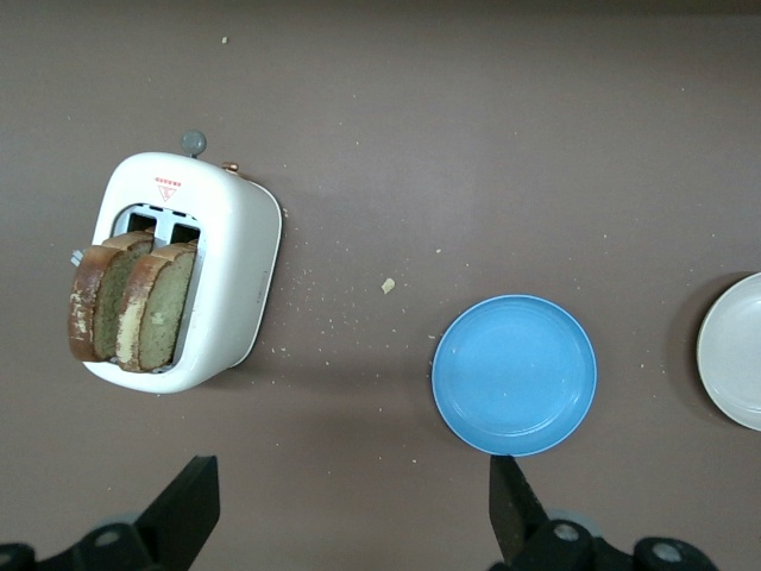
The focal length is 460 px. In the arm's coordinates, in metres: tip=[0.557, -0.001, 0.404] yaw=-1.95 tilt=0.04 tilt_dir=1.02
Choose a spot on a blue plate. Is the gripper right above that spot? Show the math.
Blue plate: at (514, 377)
Going straight down, the gripper lands at: (388, 312)
Error right in the picture ~ 0.155 m
Error up in the picture ~ -0.083 m
Picture right, in the arm's axes = (cos(yaw), sin(yaw)) = (cos(-1.95), sin(-1.95)) = (-0.370, -0.929)
Picture up, in the arm's axes = (-sin(yaw), cos(yaw)) = (0.929, -0.370)
Move = error right * picture right + error up * picture up = 0.155 * (-0.370, -0.929) + (-0.083) * (0.929, -0.370) = (-0.134, -0.113) m
New position = tip + move = (0.557, -0.001) + (-0.134, -0.113) = (0.423, -0.114) m
Length of the move = sqrt((-0.134)**2 + (-0.113)**2) = 0.175 m
Lined up (within 0.02 m)? 0.175 >= 0.02, so no
